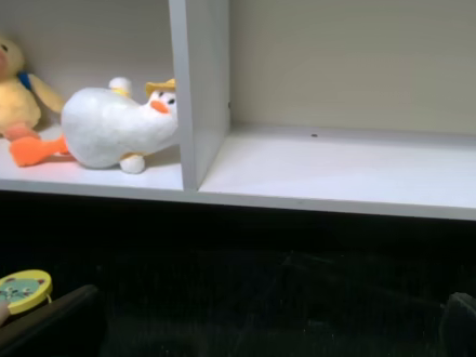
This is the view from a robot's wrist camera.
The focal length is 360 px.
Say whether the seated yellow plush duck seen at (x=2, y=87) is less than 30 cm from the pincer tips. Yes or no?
no

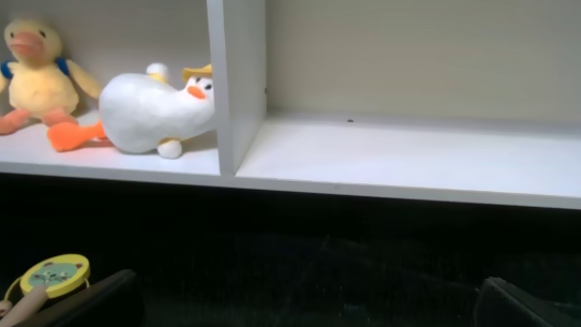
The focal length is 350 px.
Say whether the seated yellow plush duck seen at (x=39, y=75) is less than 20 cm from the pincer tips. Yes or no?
no

